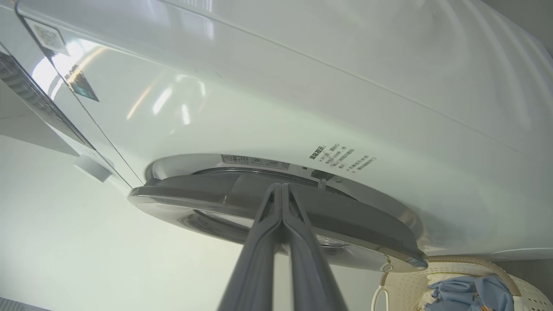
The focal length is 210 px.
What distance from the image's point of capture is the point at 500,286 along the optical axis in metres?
0.368

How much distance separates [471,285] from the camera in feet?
1.335

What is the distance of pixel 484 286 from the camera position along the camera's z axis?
389mm

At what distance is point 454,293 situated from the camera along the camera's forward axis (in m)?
0.426

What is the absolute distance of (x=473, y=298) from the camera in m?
0.392
